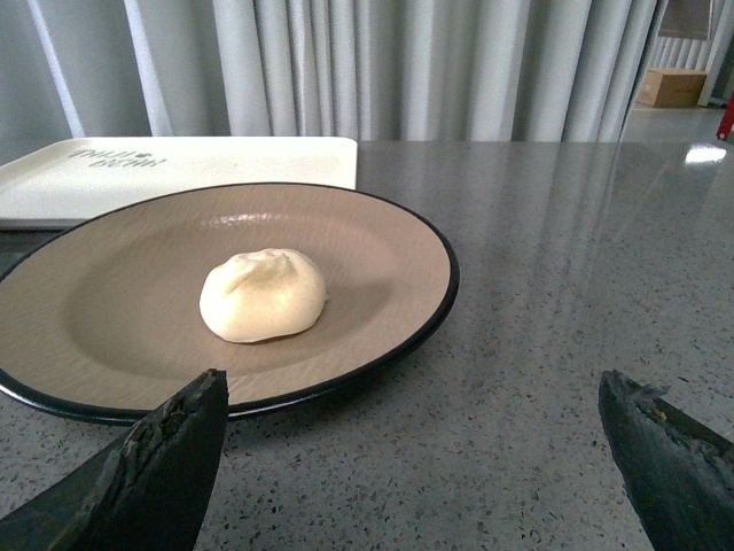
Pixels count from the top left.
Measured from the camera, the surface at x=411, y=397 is 217 millimeters away.
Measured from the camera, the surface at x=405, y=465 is 184 millimeters away.
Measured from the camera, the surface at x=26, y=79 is 641 millimeters away.
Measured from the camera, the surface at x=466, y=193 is 471 millimeters away.
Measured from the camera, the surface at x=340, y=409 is 211 millimeters away.
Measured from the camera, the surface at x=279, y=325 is 218 millimeters away.
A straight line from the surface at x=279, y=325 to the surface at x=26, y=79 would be 683 millimeters long.
